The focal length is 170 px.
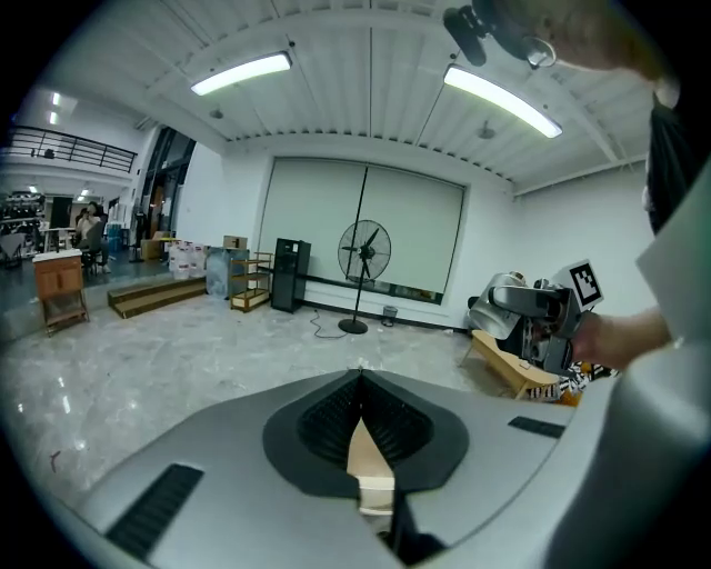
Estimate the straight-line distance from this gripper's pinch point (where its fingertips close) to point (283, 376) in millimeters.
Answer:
1415

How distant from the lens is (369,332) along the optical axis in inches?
89.79

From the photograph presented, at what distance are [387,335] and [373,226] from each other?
148.6 cm

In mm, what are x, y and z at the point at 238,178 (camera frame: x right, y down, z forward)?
(-2350, -2089, 2499)

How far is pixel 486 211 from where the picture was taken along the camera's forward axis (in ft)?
7.857

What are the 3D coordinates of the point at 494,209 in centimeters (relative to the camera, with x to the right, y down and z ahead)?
(241.7, -137.4, 237.2)

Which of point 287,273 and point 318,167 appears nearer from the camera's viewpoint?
point 287,273

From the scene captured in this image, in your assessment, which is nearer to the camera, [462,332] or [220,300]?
[220,300]

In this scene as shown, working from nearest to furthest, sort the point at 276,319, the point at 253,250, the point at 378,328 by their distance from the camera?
the point at 276,319
the point at 378,328
the point at 253,250

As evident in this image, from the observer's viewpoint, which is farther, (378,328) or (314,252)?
(314,252)

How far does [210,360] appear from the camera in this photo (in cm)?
107.0

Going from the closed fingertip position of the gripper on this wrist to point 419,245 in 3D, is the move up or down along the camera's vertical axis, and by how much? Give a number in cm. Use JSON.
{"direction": "up", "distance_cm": 76.4}

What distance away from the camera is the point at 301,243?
2253mm

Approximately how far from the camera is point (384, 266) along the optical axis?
1.931m

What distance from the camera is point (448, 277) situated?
2.830m

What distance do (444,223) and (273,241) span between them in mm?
3121

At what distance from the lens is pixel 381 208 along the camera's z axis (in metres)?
2.699

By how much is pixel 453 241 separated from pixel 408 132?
1.934m

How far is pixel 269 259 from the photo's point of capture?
272.0cm

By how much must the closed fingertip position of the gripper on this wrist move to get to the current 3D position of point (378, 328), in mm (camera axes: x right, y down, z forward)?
(273, 591, 2383)

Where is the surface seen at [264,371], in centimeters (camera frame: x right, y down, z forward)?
(-77.3, 70.0, 117.7)

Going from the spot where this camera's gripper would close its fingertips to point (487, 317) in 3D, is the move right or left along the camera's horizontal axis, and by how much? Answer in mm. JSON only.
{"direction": "right", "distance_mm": 172}

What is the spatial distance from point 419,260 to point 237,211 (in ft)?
11.483

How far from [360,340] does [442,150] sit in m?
3.176

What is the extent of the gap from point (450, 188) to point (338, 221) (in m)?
2.116

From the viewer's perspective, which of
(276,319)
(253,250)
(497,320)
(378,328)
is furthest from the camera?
(253,250)

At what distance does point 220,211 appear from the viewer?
2.624 meters
